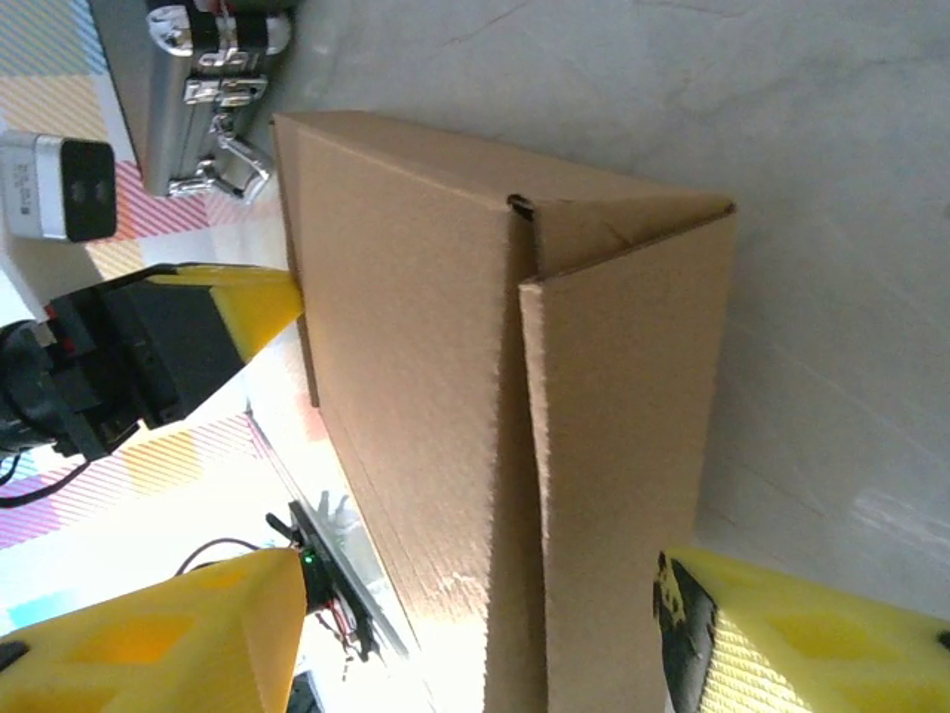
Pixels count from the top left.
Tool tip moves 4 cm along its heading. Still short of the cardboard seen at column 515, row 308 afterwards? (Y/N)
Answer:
N
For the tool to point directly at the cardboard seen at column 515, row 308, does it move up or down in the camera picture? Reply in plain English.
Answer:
Pointing the TCP at the cardboard seen at column 515, row 308 means moving it in the image up.
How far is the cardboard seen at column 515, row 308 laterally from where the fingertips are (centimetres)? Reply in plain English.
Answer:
The side-to-side move that centers the gripper on the cardboard seen at column 515, row 308 is 0.6 cm right.
